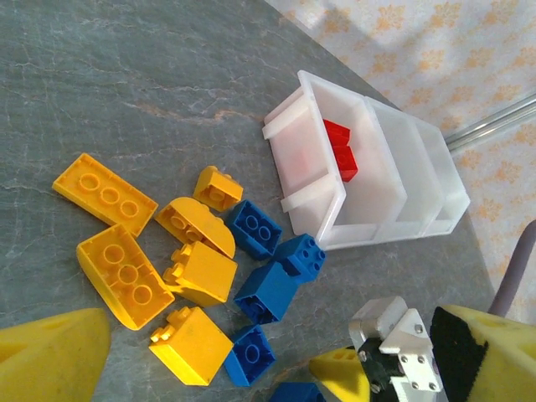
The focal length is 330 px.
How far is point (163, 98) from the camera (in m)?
0.31
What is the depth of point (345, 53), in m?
0.63
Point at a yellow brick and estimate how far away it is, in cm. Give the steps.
Pixel: (190, 345)
Edges: (169, 369), (214, 324)
Size in the image = sqrt((214 - 169)**2 + (369 - 324)**2) = 64 px
Real size ~ 4.1 cm
Depth = focal length * real size / size in the image = 330 * 4.1 / 64 = 21.1 cm
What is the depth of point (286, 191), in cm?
36.5
